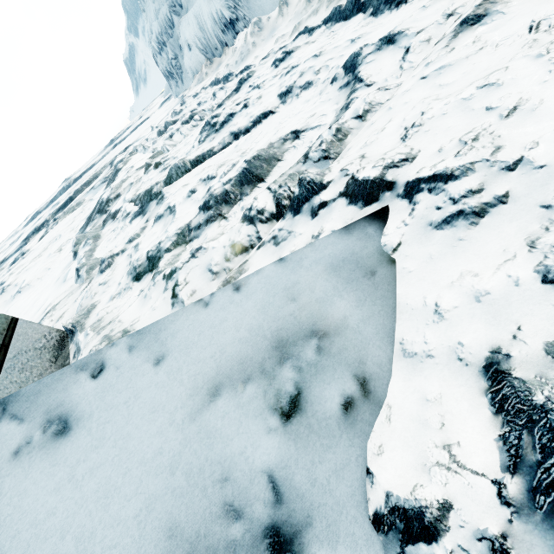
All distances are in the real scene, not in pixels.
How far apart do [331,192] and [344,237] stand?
1.91ft

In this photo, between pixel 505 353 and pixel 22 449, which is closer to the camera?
pixel 505 353

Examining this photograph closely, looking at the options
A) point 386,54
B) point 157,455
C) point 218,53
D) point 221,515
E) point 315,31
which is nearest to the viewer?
point 221,515

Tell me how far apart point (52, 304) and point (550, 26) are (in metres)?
7.26

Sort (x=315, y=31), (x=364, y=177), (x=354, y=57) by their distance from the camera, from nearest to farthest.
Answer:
(x=364, y=177) < (x=354, y=57) < (x=315, y=31)

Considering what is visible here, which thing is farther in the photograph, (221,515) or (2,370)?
(2,370)

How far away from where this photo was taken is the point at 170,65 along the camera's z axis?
663 inches

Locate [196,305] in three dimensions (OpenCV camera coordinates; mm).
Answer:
(-484, 168, 1656)

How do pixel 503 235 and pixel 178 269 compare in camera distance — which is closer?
pixel 503 235

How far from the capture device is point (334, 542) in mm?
968

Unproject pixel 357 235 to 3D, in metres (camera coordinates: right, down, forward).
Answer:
(0.51, -0.26, 1.75)

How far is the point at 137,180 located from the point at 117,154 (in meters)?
11.3

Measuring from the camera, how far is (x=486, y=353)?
1098 mm

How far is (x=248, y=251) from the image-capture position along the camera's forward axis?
266cm

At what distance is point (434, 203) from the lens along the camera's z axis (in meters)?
1.60

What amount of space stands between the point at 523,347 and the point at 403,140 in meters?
1.68

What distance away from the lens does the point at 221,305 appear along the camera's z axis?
1627 mm

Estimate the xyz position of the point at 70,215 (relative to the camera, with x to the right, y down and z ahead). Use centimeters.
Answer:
(-855, -256, 1148)

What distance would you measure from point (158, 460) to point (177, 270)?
1.93m

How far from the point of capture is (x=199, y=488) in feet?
3.54

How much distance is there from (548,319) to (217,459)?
138 cm

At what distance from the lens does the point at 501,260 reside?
1.27 meters

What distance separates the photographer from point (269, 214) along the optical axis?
270 centimetres
